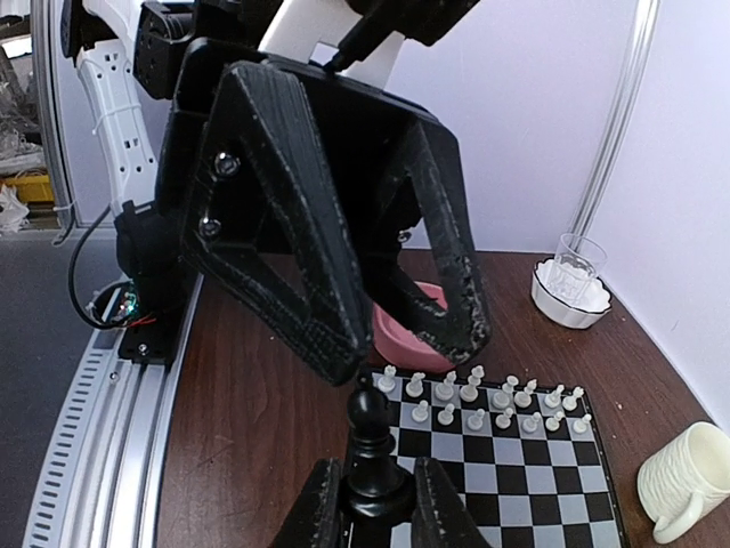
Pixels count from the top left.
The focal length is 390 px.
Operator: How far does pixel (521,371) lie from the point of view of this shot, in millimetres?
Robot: Somewhere near 450 mm.
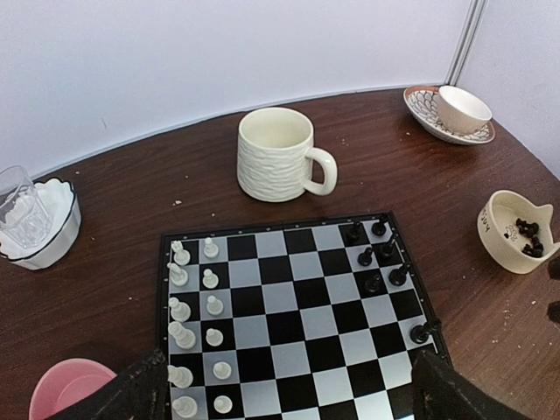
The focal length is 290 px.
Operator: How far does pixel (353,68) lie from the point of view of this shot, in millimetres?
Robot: Somewhere near 572 mm.
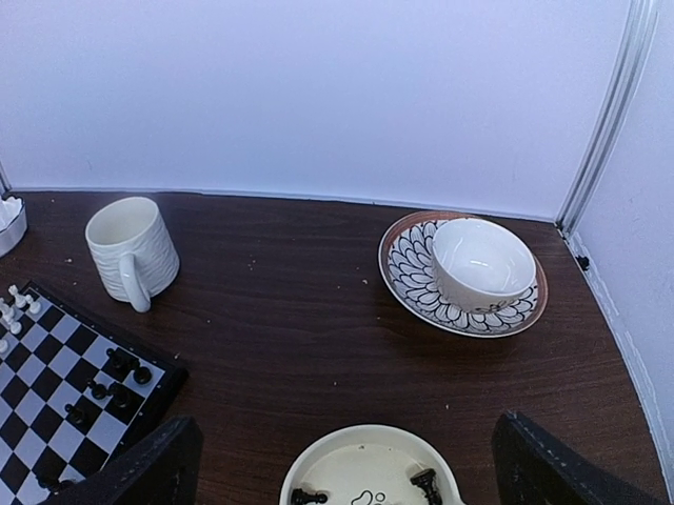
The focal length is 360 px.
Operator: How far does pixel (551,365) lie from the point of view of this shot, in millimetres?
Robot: Somewhere near 331 mm.
